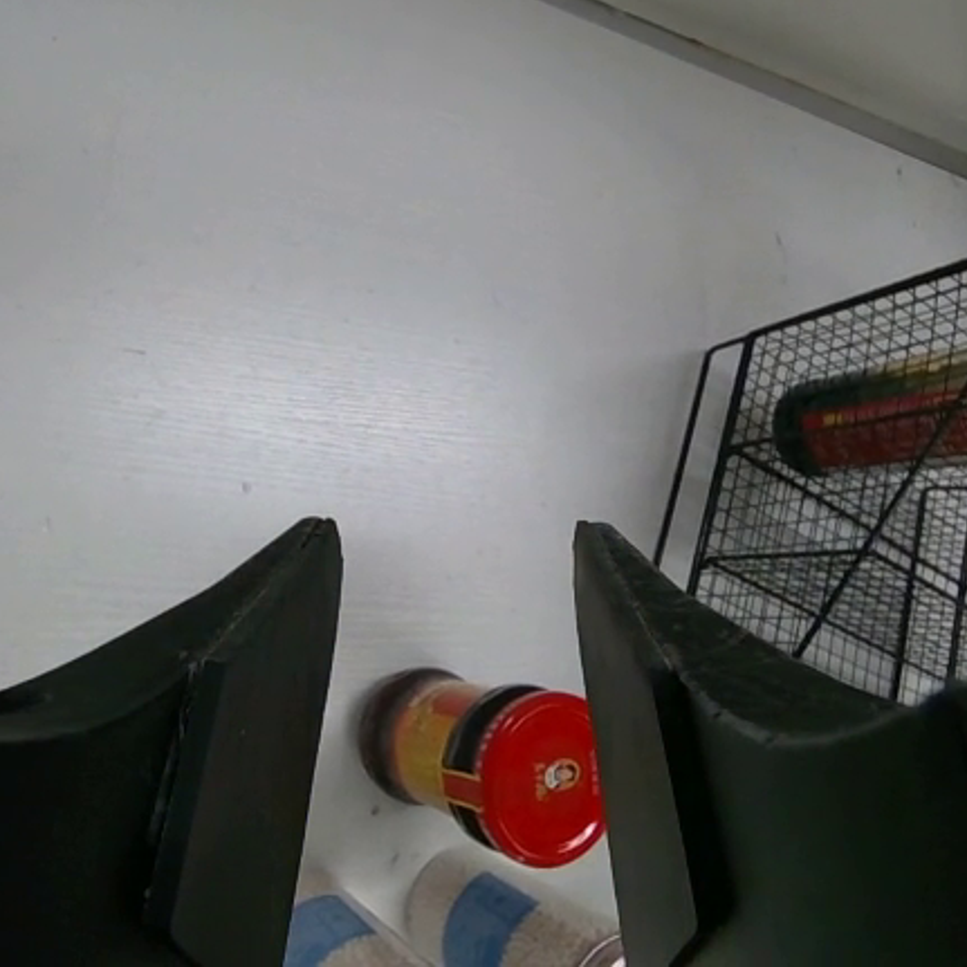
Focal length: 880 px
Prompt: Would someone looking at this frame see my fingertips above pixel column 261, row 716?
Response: Yes.

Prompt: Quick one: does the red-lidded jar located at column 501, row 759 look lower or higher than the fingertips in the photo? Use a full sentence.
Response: In the photo, the red-lidded jar located at column 501, row 759 appears lower than the fingertips.

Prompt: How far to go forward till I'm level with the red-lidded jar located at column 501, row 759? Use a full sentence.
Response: Depth-wise, along the approach, the red-lidded jar located at column 501, row 759 lies in front of the fingers by 32 millimetres.

